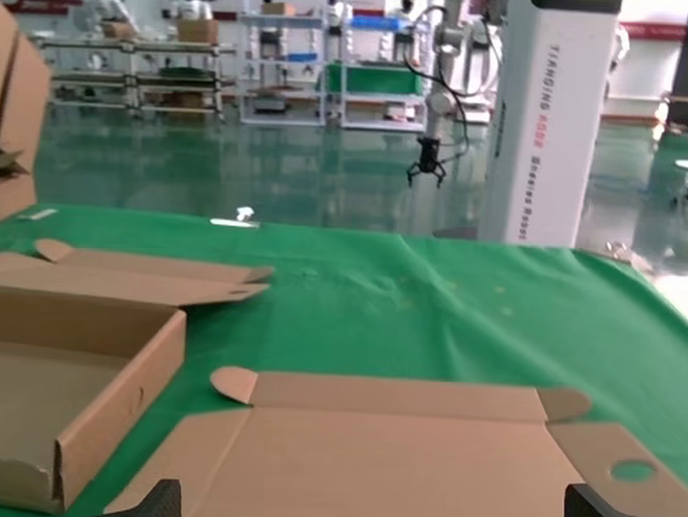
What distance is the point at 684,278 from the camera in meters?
2.684

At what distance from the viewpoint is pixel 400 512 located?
302 millimetres

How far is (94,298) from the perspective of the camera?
0.486 metres

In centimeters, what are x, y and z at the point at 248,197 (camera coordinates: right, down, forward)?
(-60.3, -38.6, 348.0)

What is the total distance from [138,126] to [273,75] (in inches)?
58.16

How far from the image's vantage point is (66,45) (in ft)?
18.021

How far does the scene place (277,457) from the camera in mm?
355

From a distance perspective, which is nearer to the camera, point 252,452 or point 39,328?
point 252,452

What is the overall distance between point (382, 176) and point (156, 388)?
3.786 meters

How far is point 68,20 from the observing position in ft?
19.124

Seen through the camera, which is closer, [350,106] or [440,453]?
[440,453]

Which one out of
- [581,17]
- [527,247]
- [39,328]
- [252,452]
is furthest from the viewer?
[581,17]

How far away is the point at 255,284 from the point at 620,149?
5.117 m

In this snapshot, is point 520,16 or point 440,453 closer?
point 440,453

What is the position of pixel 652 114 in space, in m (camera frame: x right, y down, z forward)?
(3.077, -1.432, 5.375)

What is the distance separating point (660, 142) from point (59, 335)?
5734 mm

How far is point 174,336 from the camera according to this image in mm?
459

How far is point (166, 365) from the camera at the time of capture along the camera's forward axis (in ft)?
1.482

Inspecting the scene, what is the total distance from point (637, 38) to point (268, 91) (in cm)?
366.5

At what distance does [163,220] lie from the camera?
83.2 cm

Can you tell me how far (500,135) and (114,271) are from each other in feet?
4.297

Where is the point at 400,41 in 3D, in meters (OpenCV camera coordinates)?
(0.556, -2.140, 5.406)

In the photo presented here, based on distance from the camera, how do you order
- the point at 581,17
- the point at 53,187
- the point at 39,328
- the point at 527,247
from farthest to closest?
the point at 53,187 → the point at 581,17 → the point at 527,247 → the point at 39,328
